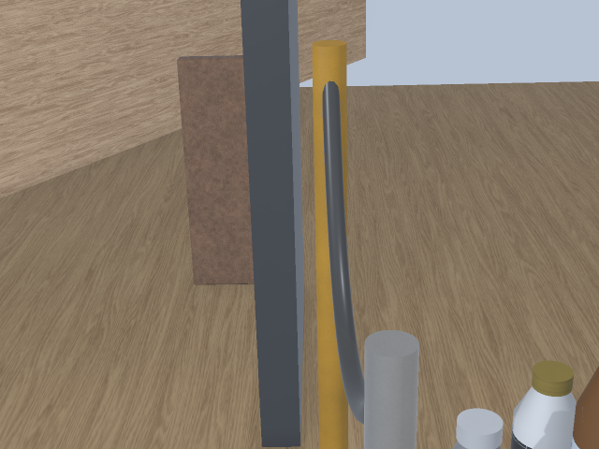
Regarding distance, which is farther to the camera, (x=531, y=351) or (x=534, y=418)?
(x=531, y=351)

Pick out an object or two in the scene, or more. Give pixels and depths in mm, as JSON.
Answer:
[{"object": "bottle", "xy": [546, 410], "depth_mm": 666}]

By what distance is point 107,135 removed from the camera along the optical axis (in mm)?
3845

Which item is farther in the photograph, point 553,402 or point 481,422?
point 553,402

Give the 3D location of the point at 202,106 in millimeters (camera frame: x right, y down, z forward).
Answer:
(-268, -328, 2472)

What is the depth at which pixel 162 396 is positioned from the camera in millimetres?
2133

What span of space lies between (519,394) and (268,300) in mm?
703

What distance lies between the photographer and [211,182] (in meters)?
2.558

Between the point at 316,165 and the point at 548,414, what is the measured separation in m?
0.296

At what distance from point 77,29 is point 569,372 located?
3245 millimetres

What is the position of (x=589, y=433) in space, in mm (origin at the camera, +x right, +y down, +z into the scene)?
(196, 142, 604)

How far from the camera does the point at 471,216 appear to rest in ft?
10.302

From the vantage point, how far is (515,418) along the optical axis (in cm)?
68.6

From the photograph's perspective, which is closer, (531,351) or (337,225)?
(337,225)

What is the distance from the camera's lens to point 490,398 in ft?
6.856

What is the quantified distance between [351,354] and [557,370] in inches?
12.01

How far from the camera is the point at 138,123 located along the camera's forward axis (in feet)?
13.105

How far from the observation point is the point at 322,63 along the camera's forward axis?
0.478 m
